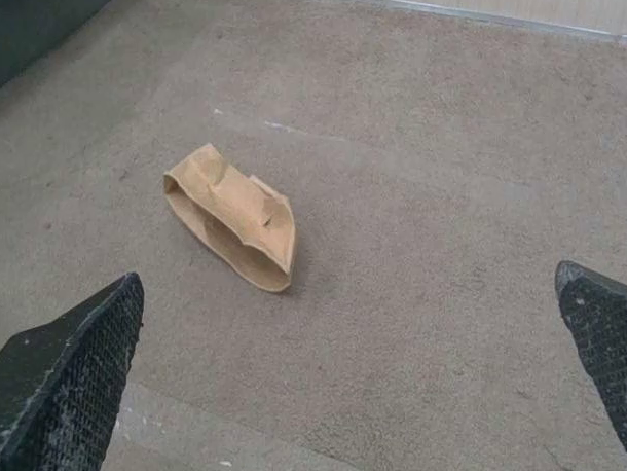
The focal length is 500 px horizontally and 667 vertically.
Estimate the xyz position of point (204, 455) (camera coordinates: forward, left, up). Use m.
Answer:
(0.451, 0.102, -0.153)

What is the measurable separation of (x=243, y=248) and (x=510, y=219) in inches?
13.60

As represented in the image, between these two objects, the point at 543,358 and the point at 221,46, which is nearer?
the point at 543,358

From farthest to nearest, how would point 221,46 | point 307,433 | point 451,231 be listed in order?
point 221,46
point 451,231
point 307,433

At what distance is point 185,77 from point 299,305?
470 mm

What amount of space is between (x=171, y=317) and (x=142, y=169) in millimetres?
240

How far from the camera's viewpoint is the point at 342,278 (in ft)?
1.938

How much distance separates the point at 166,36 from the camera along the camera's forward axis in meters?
0.987

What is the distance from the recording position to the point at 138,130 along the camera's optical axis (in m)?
0.792

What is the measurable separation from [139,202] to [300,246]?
9.18 inches

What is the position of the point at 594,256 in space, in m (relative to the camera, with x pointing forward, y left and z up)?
(0.610, -0.343, -0.020)

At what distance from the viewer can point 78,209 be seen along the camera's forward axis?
675mm

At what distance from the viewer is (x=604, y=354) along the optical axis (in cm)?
10.6

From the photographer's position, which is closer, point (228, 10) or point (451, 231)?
point (451, 231)

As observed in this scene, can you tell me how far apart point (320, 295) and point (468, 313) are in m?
0.167

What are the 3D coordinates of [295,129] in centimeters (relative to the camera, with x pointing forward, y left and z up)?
(78.5, 2.9, 12.3)

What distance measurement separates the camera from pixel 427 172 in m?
0.715

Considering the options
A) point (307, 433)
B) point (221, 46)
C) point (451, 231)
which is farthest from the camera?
point (221, 46)

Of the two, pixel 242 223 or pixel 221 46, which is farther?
pixel 221 46

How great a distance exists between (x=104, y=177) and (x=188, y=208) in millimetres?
178

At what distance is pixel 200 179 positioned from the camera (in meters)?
0.611

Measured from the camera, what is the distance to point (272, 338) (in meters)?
0.536

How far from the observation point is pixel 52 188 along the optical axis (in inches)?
27.76
